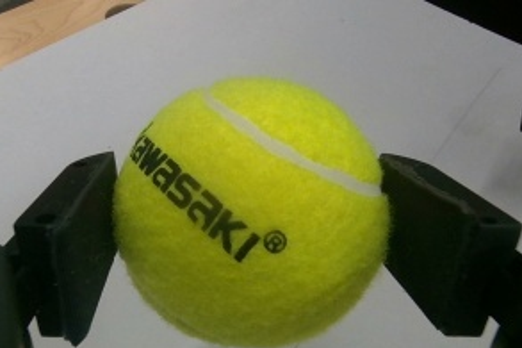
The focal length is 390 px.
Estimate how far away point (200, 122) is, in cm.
8.9
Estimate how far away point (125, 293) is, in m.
0.21
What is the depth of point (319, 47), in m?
0.36
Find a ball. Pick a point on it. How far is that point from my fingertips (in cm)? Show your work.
Where the fingertips would meet: at (238, 197), depth ≈ 10.8 cm
Ball: at (252, 209), depth ≈ 8.2 cm
Ahead = object depth − fingertip depth = 8.2 − 10.8 = -2.6 cm
Right of the fingertips ≈ 0.2 cm
Down from the fingertips ≈ 0.4 cm
Total distance = √(ahead² + right² + down²) = √((-2.6)² + 0.2² + 0.4²) = 2.6 cm
